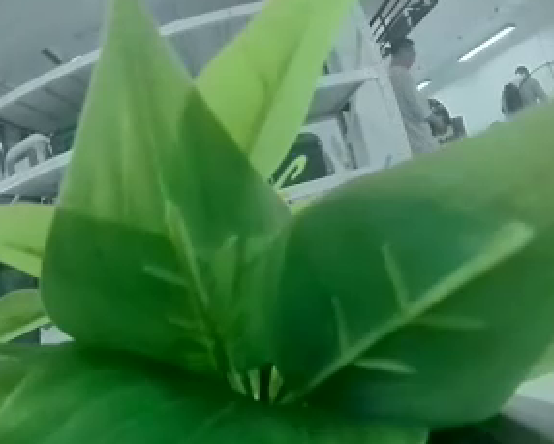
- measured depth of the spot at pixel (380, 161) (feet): 5.4
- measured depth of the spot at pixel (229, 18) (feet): 3.8
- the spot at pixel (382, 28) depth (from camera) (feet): 16.0
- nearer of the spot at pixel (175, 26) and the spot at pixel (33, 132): spot at pixel (175, 26)
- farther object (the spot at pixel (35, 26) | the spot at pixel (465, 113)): spot at pixel (465, 113)
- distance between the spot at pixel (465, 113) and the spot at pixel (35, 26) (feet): 19.3
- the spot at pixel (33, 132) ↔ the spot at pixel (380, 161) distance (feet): 7.0
